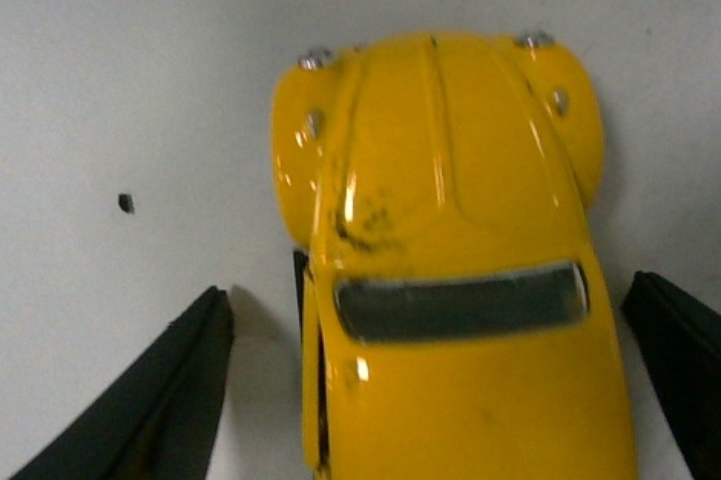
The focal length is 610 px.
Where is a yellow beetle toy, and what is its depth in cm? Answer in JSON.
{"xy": [454, 275], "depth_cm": 7.8}
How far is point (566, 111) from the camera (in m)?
0.09
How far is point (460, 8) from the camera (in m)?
0.10
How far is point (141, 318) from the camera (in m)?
0.10
